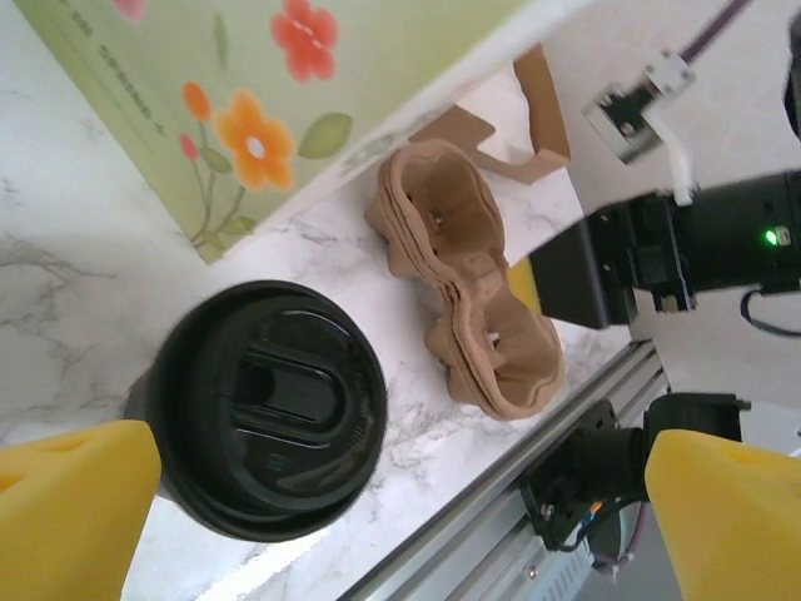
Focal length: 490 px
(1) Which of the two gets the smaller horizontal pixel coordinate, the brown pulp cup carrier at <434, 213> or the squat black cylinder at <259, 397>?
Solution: the squat black cylinder
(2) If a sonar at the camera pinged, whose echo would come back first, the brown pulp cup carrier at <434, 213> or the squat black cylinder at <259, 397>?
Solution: the squat black cylinder
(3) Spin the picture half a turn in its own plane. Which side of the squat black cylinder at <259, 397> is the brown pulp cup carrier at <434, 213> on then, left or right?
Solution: left
